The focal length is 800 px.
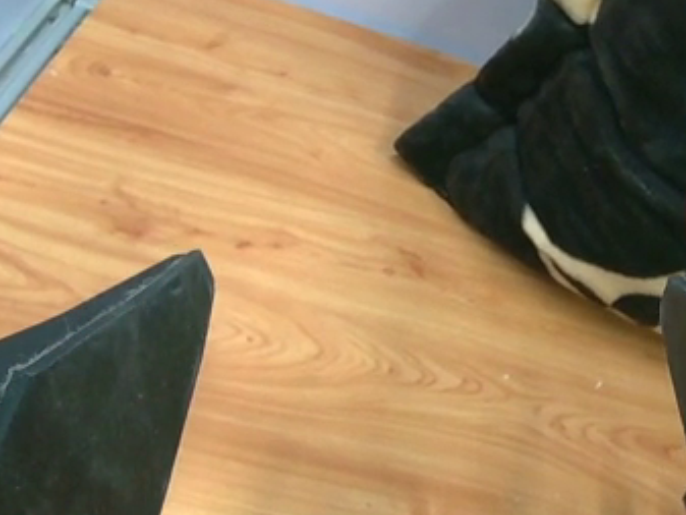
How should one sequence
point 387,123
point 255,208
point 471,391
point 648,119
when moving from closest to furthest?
point 648,119 → point 471,391 → point 255,208 → point 387,123

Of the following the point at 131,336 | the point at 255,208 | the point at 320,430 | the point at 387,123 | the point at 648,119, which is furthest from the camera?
the point at 387,123

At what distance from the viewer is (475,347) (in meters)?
0.511

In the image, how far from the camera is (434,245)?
55.5 centimetres

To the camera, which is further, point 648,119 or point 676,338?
point 648,119

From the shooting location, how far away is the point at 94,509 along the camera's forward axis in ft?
0.363

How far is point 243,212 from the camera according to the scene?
0.539 metres

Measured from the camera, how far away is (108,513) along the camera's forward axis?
0.115 metres

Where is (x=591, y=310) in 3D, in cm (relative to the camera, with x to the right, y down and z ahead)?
(17.4, 3.7, 54.7)

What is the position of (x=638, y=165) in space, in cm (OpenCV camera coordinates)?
(16.4, -5.1, 42.6)

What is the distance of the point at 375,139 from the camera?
0.607 metres

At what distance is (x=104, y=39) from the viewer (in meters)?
0.612

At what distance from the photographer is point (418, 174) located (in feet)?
1.946

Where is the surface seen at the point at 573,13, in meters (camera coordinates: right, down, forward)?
(0.141, -0.150, 0.468)

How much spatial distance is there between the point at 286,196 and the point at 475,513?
241 millimetres

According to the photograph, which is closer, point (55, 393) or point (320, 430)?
point (55, 393)

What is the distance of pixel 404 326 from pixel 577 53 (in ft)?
0.663

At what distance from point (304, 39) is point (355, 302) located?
0.860 feet

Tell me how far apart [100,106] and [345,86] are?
0.609ft

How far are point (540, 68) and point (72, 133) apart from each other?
315 mm

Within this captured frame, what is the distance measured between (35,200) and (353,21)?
31.8 centimetres

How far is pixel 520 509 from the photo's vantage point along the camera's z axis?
45.0cm
